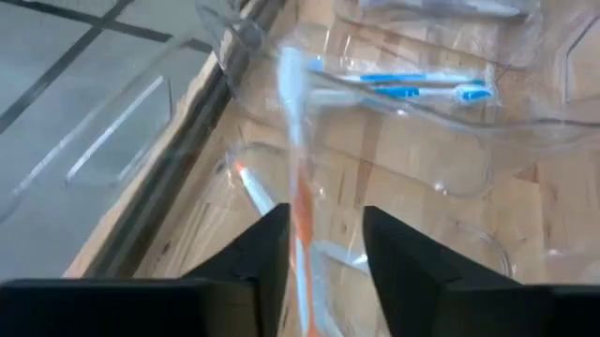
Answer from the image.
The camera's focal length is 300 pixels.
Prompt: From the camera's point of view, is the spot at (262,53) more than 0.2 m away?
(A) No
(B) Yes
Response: B

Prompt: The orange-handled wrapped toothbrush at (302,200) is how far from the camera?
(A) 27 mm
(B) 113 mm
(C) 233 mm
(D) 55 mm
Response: C

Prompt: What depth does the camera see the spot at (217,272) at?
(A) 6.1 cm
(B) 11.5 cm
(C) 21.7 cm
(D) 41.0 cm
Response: A

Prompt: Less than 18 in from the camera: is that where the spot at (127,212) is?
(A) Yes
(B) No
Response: A

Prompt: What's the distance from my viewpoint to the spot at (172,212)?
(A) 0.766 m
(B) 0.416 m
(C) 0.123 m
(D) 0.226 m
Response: D

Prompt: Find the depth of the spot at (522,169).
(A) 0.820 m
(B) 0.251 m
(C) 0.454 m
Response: B

